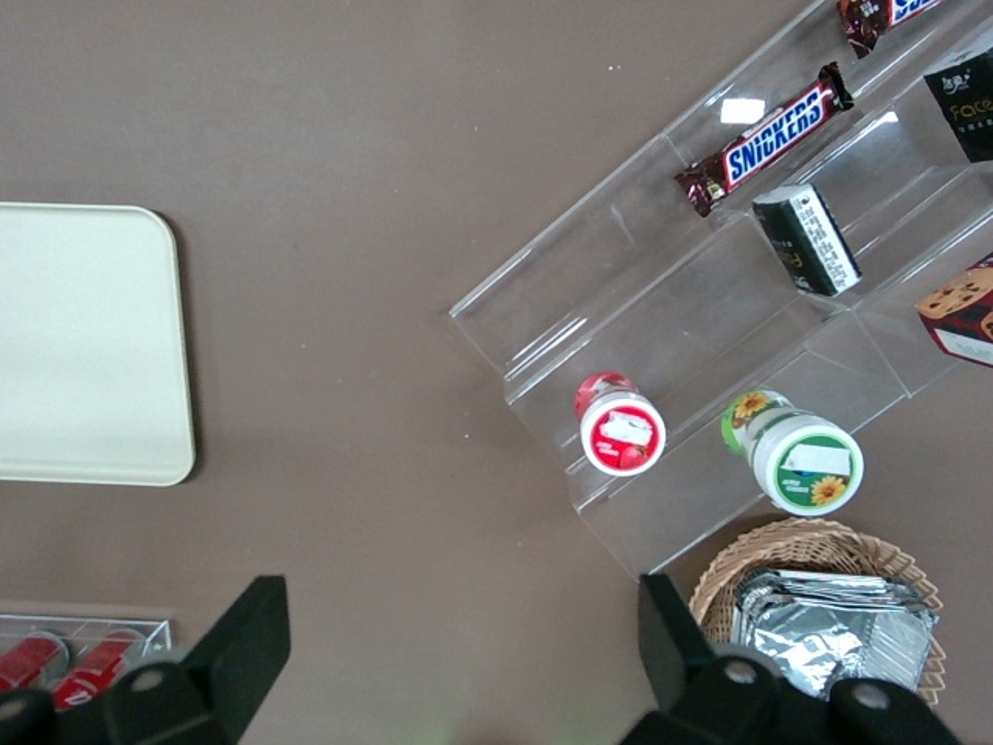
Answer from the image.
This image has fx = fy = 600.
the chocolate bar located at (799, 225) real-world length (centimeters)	8
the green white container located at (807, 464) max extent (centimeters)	9
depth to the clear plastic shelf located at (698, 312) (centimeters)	54
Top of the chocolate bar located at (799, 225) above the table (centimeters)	15
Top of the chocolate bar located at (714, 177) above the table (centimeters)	5
